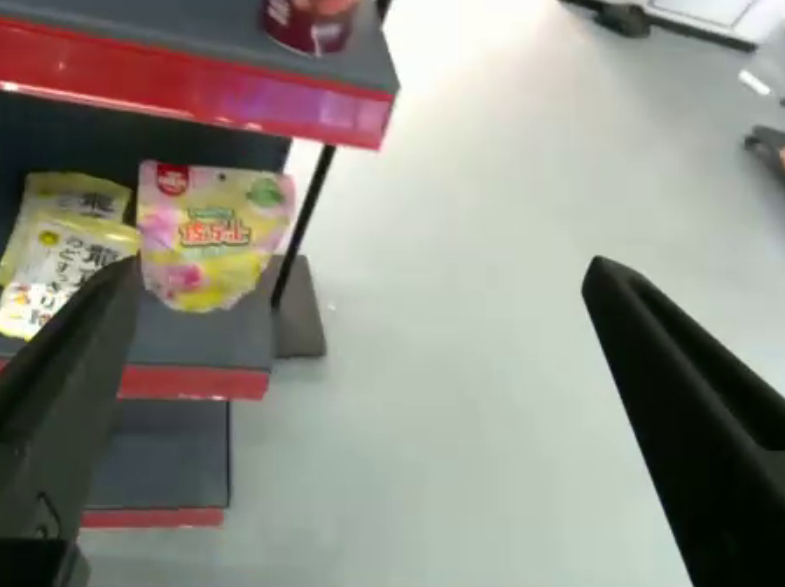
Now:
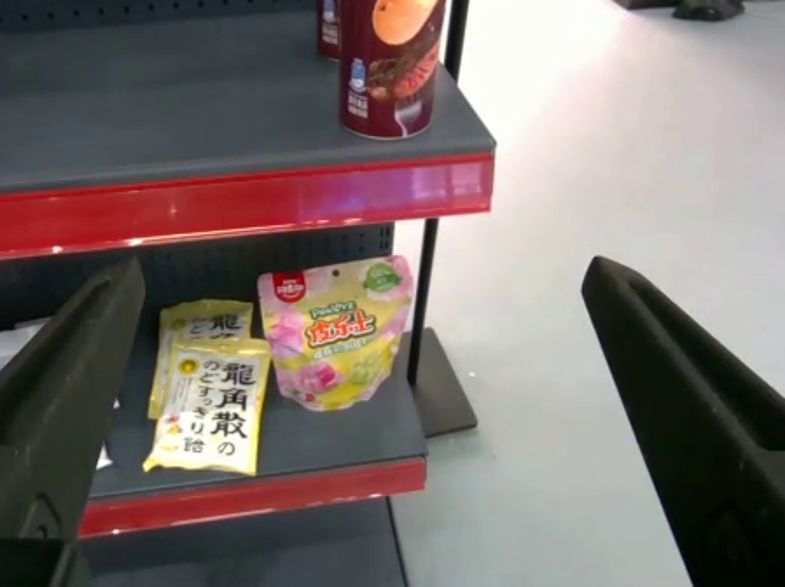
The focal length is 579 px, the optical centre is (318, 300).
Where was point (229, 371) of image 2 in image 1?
[93, 252]
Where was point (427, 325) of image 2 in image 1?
[301, 253]
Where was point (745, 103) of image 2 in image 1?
[626, 119]
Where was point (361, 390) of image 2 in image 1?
[222, 298]
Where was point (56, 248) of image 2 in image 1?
out of view
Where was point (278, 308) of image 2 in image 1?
[156, 199]
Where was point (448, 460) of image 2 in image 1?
[291, 381]
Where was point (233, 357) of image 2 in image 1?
[99, 239]
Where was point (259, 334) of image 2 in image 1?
[131, 222]
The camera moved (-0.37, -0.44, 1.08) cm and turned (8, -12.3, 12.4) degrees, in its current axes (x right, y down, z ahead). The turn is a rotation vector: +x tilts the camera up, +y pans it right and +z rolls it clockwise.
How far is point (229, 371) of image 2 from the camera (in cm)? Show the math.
Same point in image 1: (93, 252)
Lens distortion: small
With the camera's turn undone = (93, 252) rotated by (-8, 12.3, -12.4) degrees = (230, 367)
Parallax in y = 367 − 371 = -4 px, too small to triangulate
Depth ≈ 76.3 cm
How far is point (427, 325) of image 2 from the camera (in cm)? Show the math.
Same point in image 1: (301, 253)
Lens distortion: small
With the camera's turn undone = (301, 253) rotated by (-8, 12.3, -12.4) degrees = (425, 325)
Parallax in x = 425 − 427 = -2 px, too small to triangulate
Depth ≈ 154.1 cm
